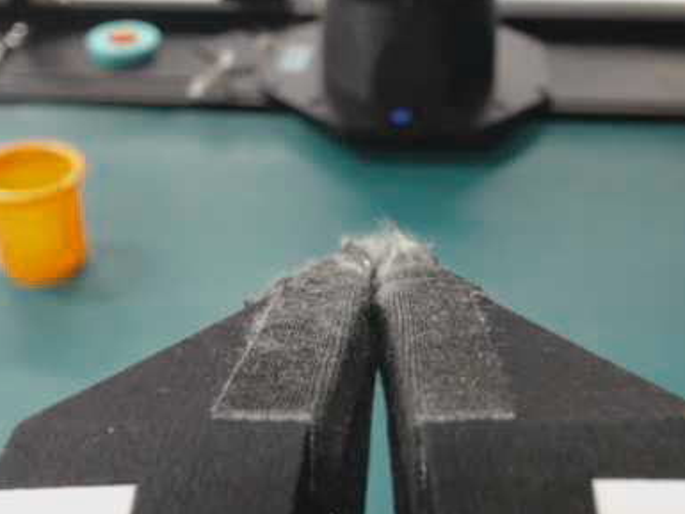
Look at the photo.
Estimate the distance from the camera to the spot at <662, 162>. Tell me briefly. Looks like 74.8 cm.
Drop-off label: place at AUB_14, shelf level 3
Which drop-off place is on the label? AUB_14
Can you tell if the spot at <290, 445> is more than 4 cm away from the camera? Yes.
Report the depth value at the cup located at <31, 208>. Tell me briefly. That's 60.9 cm.
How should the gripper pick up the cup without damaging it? Close gently around its sides and keep it upright, so that it isn't crushed or tipped.
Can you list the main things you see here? Gripper fingers, a cup, a black device, a round teal item, a tabletop
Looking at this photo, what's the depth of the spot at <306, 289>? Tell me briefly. About 13.3 cm from the camera.
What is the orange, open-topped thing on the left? It looks like an orange cup standing upright.
